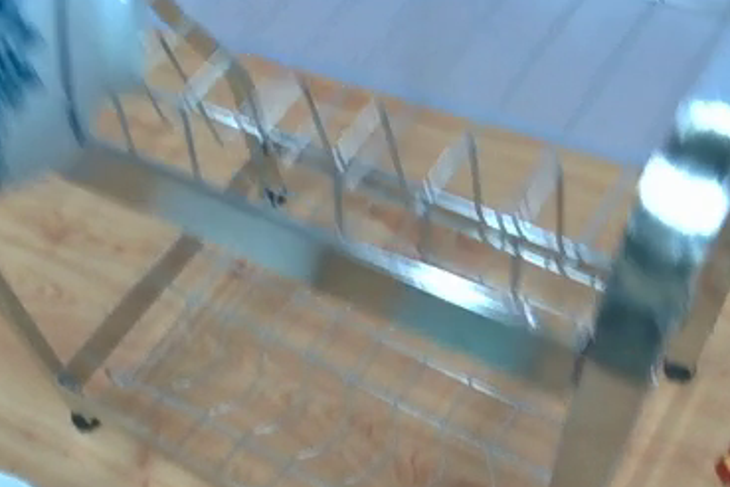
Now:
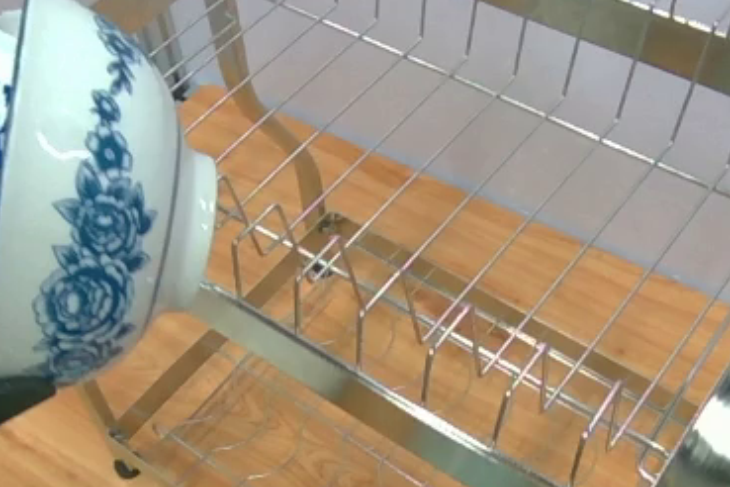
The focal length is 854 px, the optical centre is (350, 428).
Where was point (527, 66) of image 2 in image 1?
out of view
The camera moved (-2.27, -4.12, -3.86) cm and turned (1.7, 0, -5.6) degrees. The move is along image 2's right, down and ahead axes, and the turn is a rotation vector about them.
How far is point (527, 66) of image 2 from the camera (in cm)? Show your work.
In image 1: out of view, so can't triangulate
Depth by eye ≈ 69.0 cm
